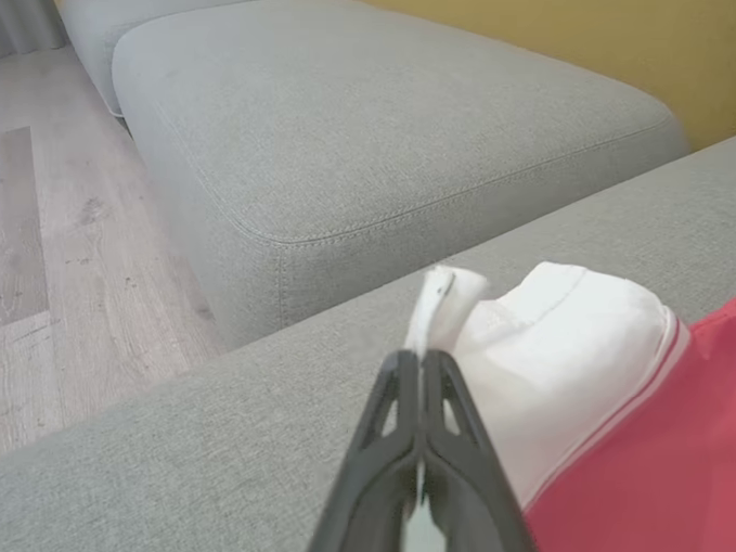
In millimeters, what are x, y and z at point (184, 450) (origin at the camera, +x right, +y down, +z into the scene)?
(-83, 80, 243)

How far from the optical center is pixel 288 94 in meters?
0.675

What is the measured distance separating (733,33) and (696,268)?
49.0cm

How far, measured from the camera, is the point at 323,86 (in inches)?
26.70

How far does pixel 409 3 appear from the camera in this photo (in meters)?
1.173

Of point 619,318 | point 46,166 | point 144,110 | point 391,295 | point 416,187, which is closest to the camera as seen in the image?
point 619,318

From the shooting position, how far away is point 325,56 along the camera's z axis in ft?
2.602

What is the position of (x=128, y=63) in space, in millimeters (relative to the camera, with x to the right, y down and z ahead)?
(-446, -396, 1062)

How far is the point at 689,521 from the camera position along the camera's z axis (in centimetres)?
16.4

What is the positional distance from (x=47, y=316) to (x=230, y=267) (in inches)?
25.66

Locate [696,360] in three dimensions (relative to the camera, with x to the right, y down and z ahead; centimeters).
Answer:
(14.2, 3.6, 21.4)

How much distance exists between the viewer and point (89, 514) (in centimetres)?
22.1

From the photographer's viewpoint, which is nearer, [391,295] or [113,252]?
[391,295]

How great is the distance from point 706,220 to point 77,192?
57.06 inches

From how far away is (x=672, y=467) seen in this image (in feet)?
0.592

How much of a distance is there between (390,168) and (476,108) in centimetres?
14.7

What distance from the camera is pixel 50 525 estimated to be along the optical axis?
220 millimetres

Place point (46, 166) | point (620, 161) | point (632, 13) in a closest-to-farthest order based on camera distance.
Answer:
point (620, 161) < point (632, 13) < point (46, 166)

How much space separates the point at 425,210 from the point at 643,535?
1.172 feet

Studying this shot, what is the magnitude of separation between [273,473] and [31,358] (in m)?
0.845

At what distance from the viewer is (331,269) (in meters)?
0.460

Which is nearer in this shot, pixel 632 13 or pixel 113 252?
pixel 632 13

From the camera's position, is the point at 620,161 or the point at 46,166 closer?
the point at 620,161
